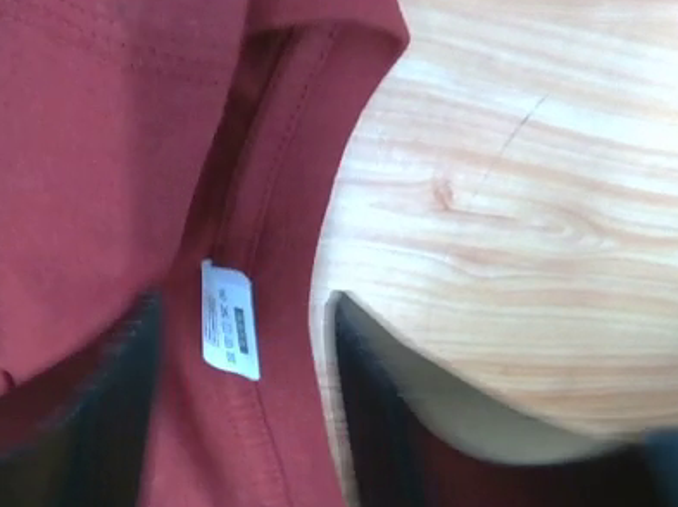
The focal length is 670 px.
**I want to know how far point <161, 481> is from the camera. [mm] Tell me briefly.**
From where the picture was taken, point <161, 481> is about 184 mm away.

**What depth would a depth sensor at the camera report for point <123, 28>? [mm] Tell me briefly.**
Looking through the camera, point <123, 28> is about 120 mm away.

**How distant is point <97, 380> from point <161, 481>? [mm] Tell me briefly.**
From point <161, 481> to point <97, 380> it is 104 mm.

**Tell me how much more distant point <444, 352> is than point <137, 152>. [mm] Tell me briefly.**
Subtracting the depth of point <137, 152> from that of point <444, 352> gives 62 mm.

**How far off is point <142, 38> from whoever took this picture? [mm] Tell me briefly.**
Point <142, 38> is at a depth of 121 mm.

